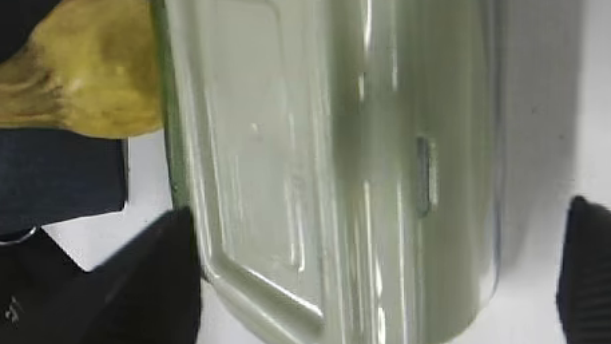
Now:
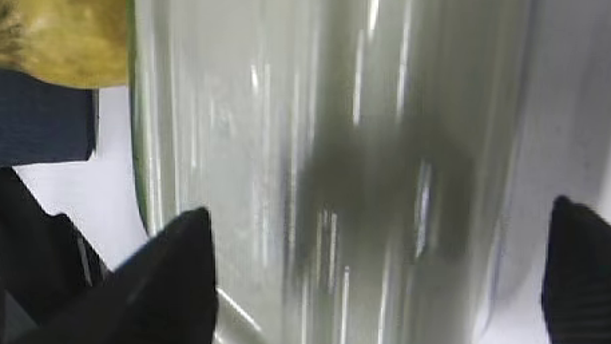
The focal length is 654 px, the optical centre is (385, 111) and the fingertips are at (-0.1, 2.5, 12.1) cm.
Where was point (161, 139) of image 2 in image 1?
[201, 160]
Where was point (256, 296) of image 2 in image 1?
[296, 274]
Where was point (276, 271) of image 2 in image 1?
[311, 249]
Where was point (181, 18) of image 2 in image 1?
[211, 52]
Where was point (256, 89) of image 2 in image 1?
[280, 98]
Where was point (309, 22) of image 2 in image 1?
[317, 37]
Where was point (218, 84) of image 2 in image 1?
[248, 101]
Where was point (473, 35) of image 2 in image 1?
[446, 33]
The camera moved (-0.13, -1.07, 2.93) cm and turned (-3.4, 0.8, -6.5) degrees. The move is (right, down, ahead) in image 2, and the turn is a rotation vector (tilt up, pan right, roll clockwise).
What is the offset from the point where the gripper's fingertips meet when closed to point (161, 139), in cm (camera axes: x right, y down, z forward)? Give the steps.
In image 1: (201, 160)
Lens distortion: small
Without the rotation = (201, 160) rotated by (3.4, -0.8, 6.5) degrees = (189, 100)
Shift in y = 100 - 139 = -39 px
Pixels from centre = 100 - 111 = -11 px
Depth = (focal length * move down - pixels from centre * move ahead) / shift = (654 * (-1.07) - (-11) * 2.93) / (-39) = (-699.78 - (-32.23)) / (-39) = -667.55 / (-39) = 17.1 cm
Right of the camera = (x - centre x) * depth / focal length = (161 - 385) * 17.1 / 654 = -5.9 cm
Down from the camera = (y - centre y) * depth / focal length = (139 - 111) * 17.1 / 654 = 0.7 cm
From the fingertips = (right, down, depth) - fingertips = (-5.9, 0.7, 17.1) - (-0.1, 2.5, 12.1) = (-5.8, -1.8, 5.0) cm
Between the fingers? no
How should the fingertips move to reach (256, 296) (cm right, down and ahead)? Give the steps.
In image 1: (296, 274)
Lens distortion: small
Without the rotation = (296, 274) rotated by (3.4, -0.8, 6.5) degrees = (272, 222)
Shift in y = 222 - 296 = -74 px
Pixels from centre = 222 - 111 = 111 px
Depth = (focal length * move down - pixels from centre * move ahead) / shift = (654 * (-1.07) - 111 * 2.93) / (-74) = (-699.78 - 325.23) / (-74) = -1025.01 / (-74) = 13.9 cm
Right of the camera = (x - centre x) * depth / focal length = (256 - 385) * 13.9 / 654 = -2.7 cm
Down from the camera = (y - centre y) * depth / focal length = (296 - 111) * 13.9 / 654 = 3.9 cm
From the fingertips = (right, down, depth) - fingertips = (-2.7, 3.9, 13.9) - (-0.1, 2.5, 12.1) = (-2.6, 1.4, 1.8) cm
Between the fingers? no
